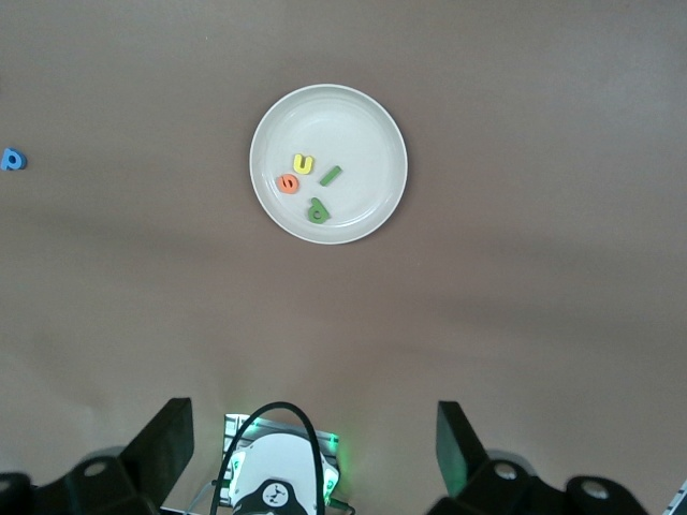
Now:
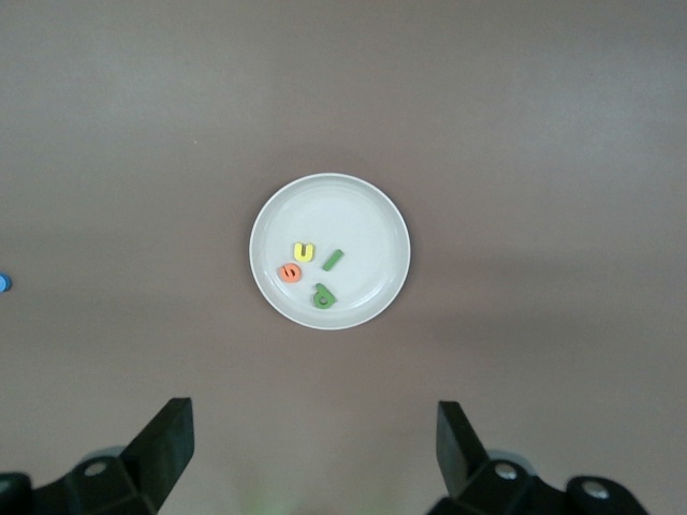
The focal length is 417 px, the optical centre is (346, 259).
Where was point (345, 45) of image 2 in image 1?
out of view
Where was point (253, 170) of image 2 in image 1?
[261, 73]
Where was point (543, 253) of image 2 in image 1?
[542, 195]
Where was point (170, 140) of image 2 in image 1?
[181, 32]
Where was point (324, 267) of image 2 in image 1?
[321, 182]
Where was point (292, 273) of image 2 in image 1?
[290, 183]
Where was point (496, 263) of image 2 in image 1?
[492, 199]
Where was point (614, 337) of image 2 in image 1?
[599, 289]
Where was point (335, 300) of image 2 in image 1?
[329, 217]
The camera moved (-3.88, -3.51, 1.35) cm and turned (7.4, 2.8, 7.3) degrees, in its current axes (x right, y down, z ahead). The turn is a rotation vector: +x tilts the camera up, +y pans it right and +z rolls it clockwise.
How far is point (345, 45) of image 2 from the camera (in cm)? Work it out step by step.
In image 1: out of view, so can't triangulate
Depth ≈ 47.9 cm
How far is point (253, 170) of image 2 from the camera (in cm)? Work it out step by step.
In image 1: (261, 73)
Lens distortion: small
With the camera's turn undone = (261, 73) rotated by (-7.4, -2.8, -7.3) degrees = (225, 145)
Parallax in x = 225 - 253 = -28 px
Pixels from centre = 225 - 346 = -121 px
Depth = (focal length * move right - pixels from centre * move ahead) / parallax = (417 * (-3.88) - (-121) * 1.35) / (-28) = (-1617.96 - (-163.35)) / (-28) = -1454.61 / (-28) = 52.0 cm
